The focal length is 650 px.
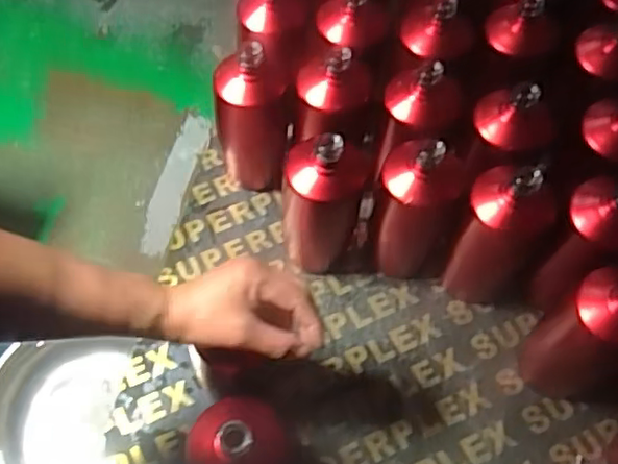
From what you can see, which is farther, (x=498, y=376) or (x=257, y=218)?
(x=257, y=218)

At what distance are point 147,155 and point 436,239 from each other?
882 millimetres

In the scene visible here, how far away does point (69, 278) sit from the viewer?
0.438 meters

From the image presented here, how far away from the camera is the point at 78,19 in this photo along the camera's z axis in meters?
1.601

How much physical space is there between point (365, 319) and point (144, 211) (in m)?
0.825

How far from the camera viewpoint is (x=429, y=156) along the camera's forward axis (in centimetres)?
61.3

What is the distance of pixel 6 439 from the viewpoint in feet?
3.399

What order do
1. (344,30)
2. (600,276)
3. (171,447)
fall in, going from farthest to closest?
1. (344,30)
2. (171,447)
3. (600,276)

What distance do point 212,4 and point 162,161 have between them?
445 millimetres

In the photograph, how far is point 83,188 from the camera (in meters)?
1.446

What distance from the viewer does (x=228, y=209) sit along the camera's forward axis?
803mm

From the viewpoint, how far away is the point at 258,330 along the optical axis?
0.489 m

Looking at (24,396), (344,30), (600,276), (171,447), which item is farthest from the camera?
(24,396)

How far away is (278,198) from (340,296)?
0.148 meters

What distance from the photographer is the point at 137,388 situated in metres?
0.688

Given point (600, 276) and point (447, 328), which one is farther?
point (447, 328)

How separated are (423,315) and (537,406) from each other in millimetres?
151

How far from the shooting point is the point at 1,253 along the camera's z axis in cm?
41.0

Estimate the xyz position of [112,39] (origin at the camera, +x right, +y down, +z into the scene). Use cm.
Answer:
(-49.1, -47.8, 159.9)

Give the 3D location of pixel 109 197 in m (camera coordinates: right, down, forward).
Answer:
(-0.451, -0.077, 1.438)

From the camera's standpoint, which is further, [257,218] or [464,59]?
[257,218]

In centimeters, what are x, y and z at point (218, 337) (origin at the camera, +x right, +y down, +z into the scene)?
(-6.9, 8.0, 48.4)

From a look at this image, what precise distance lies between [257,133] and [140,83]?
0.804 m
